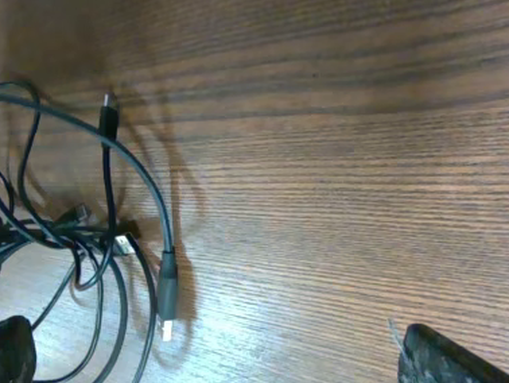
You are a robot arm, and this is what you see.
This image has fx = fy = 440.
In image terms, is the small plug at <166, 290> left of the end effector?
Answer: Yes.
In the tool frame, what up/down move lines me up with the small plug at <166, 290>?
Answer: 82 millimeters down.
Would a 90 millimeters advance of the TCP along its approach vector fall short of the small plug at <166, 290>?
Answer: Yes.
